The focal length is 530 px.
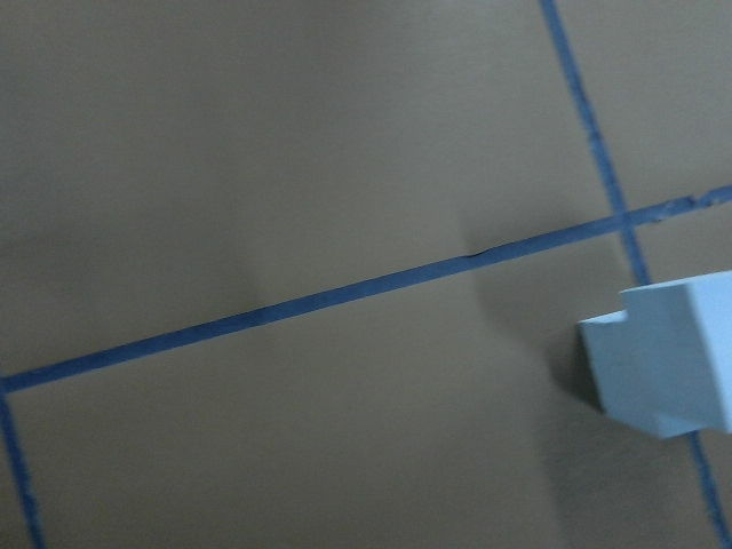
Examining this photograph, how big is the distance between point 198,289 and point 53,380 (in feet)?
0.336

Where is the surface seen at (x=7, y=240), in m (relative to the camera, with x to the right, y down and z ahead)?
(-0.219, -0.022, 0.323)

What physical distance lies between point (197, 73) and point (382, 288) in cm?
17.6

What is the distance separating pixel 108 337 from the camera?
322mm

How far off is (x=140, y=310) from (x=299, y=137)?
144 millimetres

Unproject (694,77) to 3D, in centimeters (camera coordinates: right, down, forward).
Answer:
(20.8, -12.7, 33.5)

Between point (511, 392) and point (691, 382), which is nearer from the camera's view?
point (691, 382)

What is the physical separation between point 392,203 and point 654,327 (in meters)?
0.159

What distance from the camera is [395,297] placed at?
0.326 m

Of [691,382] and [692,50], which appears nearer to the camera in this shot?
[691,382]

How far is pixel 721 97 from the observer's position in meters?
0.335

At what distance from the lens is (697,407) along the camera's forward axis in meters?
0.245

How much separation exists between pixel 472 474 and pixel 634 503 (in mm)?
101

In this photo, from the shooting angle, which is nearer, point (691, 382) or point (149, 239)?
point (691, 382)

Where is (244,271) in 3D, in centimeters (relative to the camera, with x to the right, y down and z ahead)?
(-7.5, -0.3, 32.5)

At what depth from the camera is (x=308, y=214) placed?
32.7 cm

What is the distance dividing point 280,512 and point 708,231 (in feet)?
1.035

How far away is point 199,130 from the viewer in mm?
328

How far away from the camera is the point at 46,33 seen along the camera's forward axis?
1.084 feet

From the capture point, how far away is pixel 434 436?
32.3 centimetres

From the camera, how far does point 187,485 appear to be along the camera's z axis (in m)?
0.319
